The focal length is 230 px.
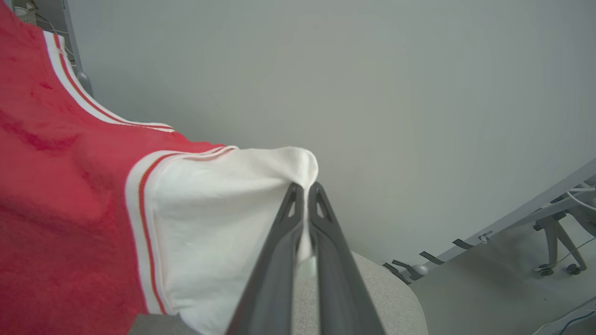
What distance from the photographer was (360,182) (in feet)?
1.844

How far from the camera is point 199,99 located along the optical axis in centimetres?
59.4

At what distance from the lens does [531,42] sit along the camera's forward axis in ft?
1.014

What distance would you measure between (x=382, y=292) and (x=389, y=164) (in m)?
0.257

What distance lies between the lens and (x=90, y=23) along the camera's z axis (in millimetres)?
580

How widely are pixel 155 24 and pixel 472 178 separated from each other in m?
0.771

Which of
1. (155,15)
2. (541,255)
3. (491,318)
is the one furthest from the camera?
(541,255)

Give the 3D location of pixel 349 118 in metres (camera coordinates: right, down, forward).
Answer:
(0.111, -0.101, 0.478)

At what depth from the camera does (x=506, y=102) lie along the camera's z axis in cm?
36.1

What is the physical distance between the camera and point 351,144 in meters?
0.511

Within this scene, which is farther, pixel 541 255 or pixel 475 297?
pixel 541 255

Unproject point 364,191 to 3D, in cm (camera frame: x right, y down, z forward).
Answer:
(17.1, 6.4, 57.5)

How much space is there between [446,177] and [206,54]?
0.590 metres

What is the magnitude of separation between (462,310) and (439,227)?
0.725 meters

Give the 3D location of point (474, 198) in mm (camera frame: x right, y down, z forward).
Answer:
(378, 68, 477)

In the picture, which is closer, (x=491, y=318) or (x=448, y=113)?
(x=448, y=113)

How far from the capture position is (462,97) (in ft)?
1.251

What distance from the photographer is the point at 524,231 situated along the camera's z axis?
159.0 centimetres

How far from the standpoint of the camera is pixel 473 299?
1.020 m

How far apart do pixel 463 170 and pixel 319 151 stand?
0.990 feet

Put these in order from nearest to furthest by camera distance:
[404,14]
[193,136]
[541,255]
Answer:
[404,14]
[193,136]
[541,255]

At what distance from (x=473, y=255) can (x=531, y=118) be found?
3.901 ft

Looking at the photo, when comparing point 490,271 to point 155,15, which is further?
point 490,271
